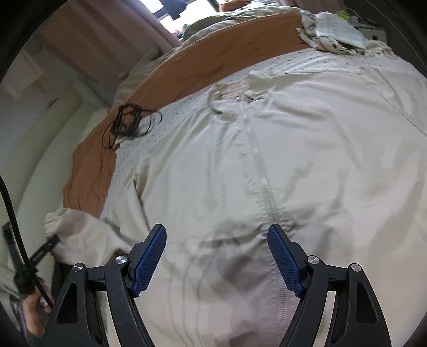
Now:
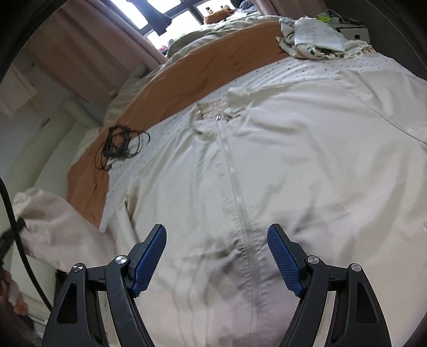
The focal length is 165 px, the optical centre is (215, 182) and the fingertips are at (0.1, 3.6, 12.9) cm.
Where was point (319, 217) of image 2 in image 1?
[347, 205]
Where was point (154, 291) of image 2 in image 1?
[163, 279]
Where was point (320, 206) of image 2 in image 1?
[349, 193]
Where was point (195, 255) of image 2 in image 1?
[212, 239]
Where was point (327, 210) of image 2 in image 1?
[355, 198]
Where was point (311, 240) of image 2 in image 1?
[339, 228]
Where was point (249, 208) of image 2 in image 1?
[275, 190]
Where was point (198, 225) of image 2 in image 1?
[217, 207]
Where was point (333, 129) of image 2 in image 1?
[358, 120]
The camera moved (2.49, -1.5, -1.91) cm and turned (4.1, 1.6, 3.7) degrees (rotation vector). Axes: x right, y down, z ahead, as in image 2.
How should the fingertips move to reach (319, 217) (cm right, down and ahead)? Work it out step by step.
Match in image 1: (347, 205)
Lens distortion: too large to triangulate
Depth by eye ≈ 15.9 cm
Right of the camera ≈ 12.0 cm
Down from the camera ≈ 4.0 cm
From the fingertips = (right, down, depth) - fingertips = (12.0, 4.0, 15.9) - (0.1, 3.6, 12.9) = (11.9, 0.4, 3.0) cm
Between the fingers? no
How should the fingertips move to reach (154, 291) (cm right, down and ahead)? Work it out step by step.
Match in image 1: (163, 279)
Lens distortion: too large to triangulate
Depth by eye ≈ 21.0 cm
Right of the camera ≈ -9.8 cm
Down from the camera ≈ 17.5 cm
From the fingertips = (right, down, depth) - fingertips = (-9.8, 17.5, 21.0) - (0.1, 3.6, 12.9) = (-9.9, 13.9, 8.1) cm
Between the fingers? no
